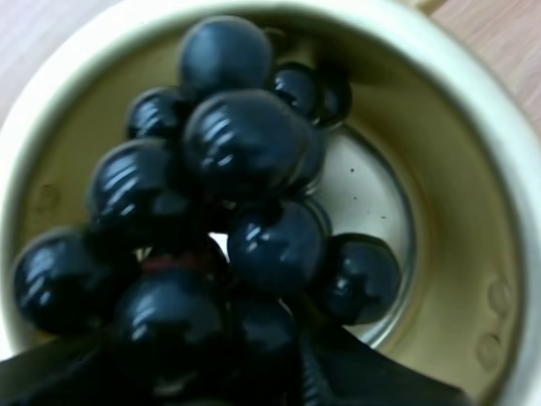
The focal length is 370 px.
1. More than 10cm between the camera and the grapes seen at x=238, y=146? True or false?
False
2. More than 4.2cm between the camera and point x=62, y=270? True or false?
True
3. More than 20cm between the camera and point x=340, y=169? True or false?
False
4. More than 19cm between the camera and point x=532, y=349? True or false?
False
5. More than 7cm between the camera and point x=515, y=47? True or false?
True
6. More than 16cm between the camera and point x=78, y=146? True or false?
False
